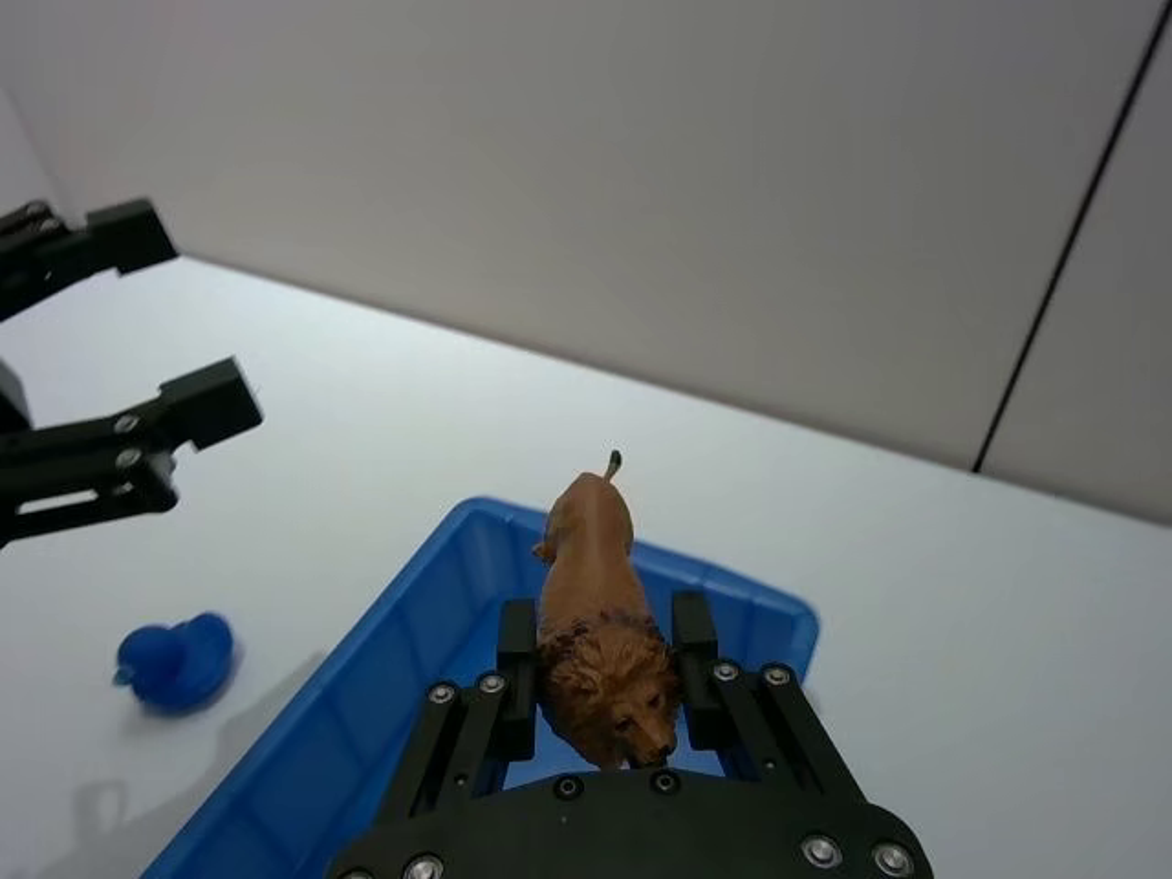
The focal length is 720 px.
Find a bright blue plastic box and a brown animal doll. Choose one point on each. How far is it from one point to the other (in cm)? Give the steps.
Bright blue plastic box: at (303, 792), depth ≈ 28.5 cm
Brown animal doll: at (608, 687), depth ≈ 15.1 cm
Offset across the image ≈ 14.7 cm
Depth offset = 28.5 - 15.1 = 13.4 cm
Total distance = √(offset across the image² + depth offset²) = √(14.7² + 13.4²) = 19.9 cm
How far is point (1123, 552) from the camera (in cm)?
41.7
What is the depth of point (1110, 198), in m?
0.357
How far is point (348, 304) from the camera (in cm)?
66.8
